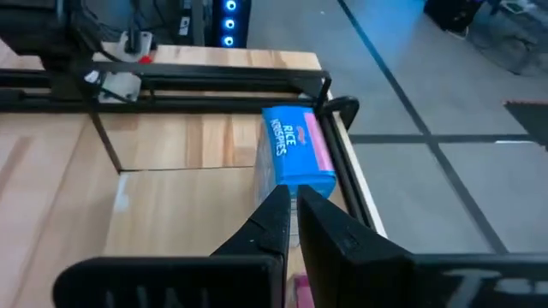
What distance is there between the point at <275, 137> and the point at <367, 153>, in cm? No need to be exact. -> 145
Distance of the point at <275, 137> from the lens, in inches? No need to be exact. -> 8
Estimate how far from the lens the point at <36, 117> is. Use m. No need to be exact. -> 0.39
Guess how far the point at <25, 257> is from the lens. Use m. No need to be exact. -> 0.28
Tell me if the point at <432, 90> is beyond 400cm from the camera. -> no
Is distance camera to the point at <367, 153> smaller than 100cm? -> no
